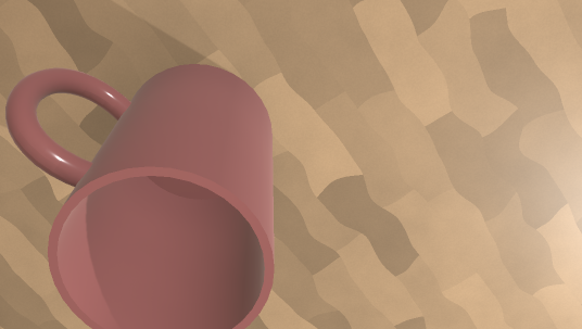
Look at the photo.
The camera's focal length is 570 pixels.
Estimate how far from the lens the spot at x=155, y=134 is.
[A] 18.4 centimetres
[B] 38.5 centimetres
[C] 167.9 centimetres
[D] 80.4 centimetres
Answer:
[A] 18.4 centimetres
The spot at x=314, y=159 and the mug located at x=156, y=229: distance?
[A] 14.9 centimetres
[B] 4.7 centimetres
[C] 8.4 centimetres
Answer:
[C] 8.4 centimetres
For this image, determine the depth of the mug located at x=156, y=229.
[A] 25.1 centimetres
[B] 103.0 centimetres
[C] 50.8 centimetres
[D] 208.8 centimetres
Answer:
[A] 25.1 centimetres
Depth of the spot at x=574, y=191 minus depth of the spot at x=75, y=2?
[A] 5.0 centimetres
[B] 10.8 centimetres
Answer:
[A] 5.0 centimetres
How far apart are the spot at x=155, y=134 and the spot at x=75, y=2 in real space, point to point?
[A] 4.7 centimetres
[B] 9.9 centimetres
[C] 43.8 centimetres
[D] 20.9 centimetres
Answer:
[B] 9.9 centimetres
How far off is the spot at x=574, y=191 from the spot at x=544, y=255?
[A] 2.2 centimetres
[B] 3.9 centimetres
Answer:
[B] 3.9 centimetres
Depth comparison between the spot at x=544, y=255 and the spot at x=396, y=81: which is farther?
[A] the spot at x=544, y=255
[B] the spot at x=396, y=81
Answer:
[A] the spot at x=544, y=255
